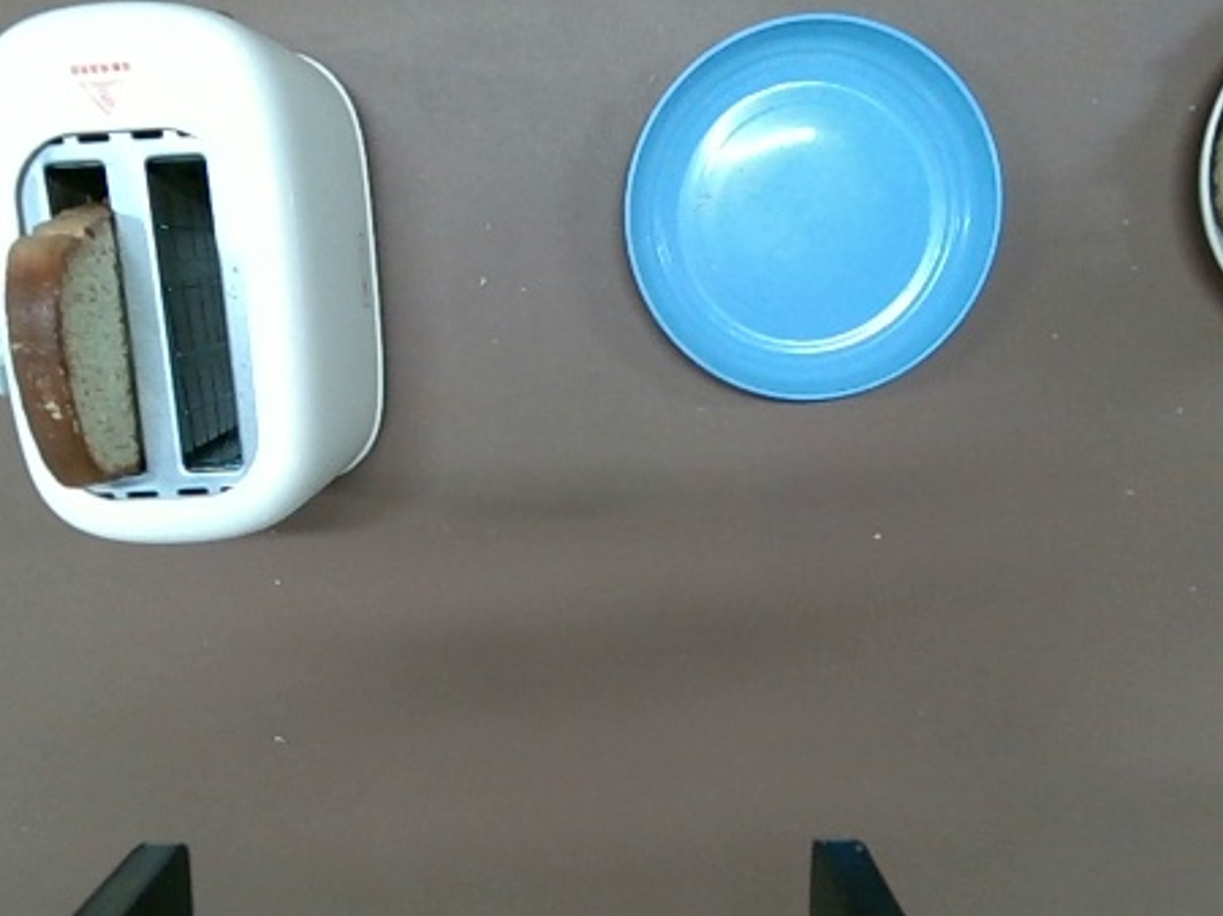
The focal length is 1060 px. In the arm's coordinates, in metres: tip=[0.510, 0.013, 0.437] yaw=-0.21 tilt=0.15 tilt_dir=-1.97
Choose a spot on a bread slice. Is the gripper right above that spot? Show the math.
Bread slice: pixel (69, 346)
Spot straight below the gripper: (574, 392)
Gap right in the image ≈ -0.180 m
Gap up in the image ≈ 0.055 m
Image right, in the arm's axes = (cos(yaw), sin(yaw)) = (cos(-0.21), sin(-0.21)) = (0.978, -0.208)
Image up, in the arm's axes = (-sin(yaw), cos(yaw)) = (0.208, 0.978)
Move = gap right · image right + gap up · image up = -0.180 · (0.978, -0.208) + 0.055 · (0.208, 0.978) = (-0.165, 0.091) m
New position = tip + move = (0.510, 0.013) + (-0.165, 0.091) = (0.345, 0.104) m
Distance to move = √((-0.165)² + 0.091²) = 0.188 m
Lined up (within 0.02 m)? 0.188 ≥ 0.02, so no
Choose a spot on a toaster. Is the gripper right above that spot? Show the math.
Toaster: pixel (156, 112)
Spot straight below the gripper: (574, 392)
Gap right in the image ≈ -0.158 m
Gap up in the image ≈ 0.140 m
Image right, in the arm's axes = (cos(yaw), sin(yaw)) = (cos(-0.21), sin(-0.21)) = (0.978, -0.208)
Image up, in the arm's axes = (-sin(yaw), cos(yaw)) = (0.208, 0.978)
Move = gap right · image right + gap up · image up = -0.158 · (0.978, -0.208) + 0.140 · (0.208, 0.978) = (-0.125, 0.170) m
New position = tip + move = (0.510, 0.013) + (-0.125, 0.170) = (0.385, 0.183) m
Distance to move = √((-0.125)² + 0.170²) = 0.211 m
Lined up (within 0.02 m)? 0.211 ≥ 0.02, so no
